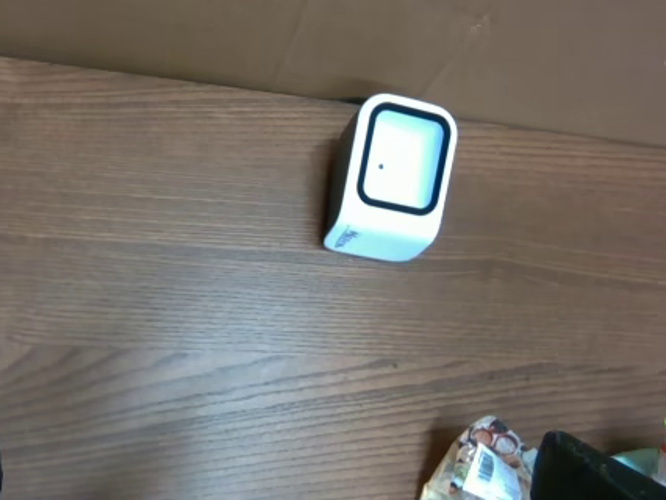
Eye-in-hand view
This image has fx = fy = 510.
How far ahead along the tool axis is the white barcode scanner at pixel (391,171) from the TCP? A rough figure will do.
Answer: Around 0.34 m to go.
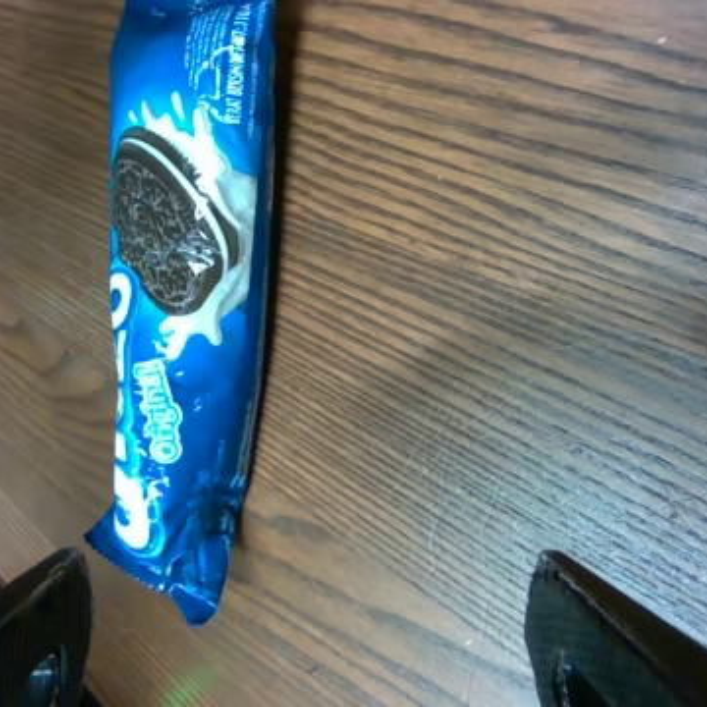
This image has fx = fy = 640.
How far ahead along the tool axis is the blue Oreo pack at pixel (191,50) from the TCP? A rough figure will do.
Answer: Around 0.10 m to go.
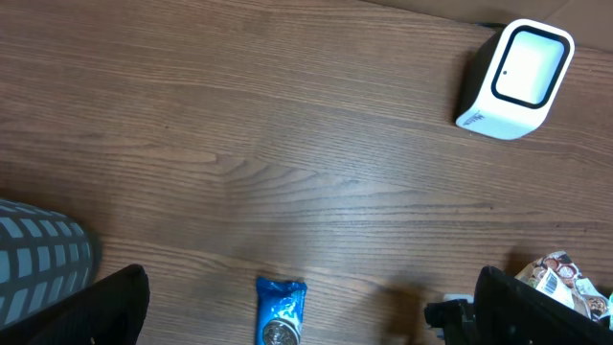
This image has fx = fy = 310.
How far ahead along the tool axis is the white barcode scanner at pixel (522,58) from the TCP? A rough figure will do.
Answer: Around 0.31 m to go.
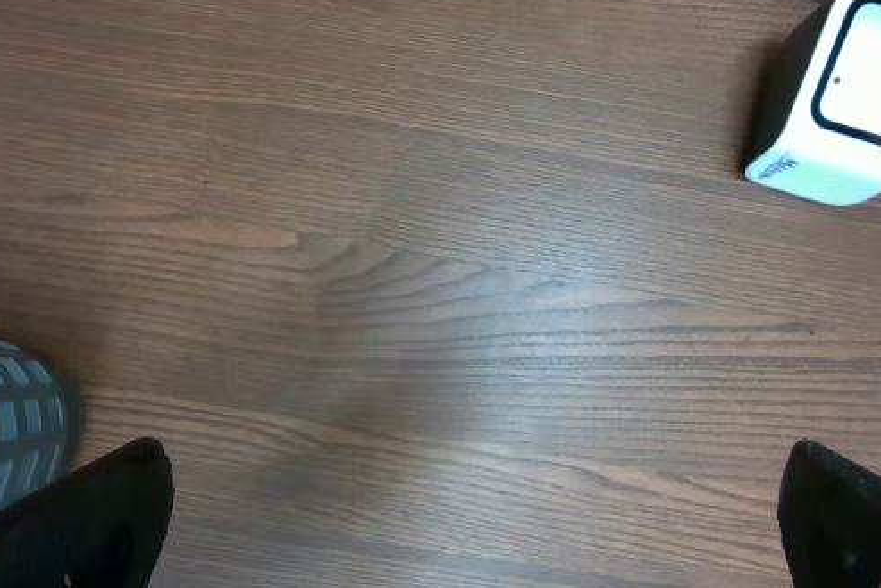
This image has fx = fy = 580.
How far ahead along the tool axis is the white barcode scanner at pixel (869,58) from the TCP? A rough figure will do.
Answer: Around 0.31 m to go.
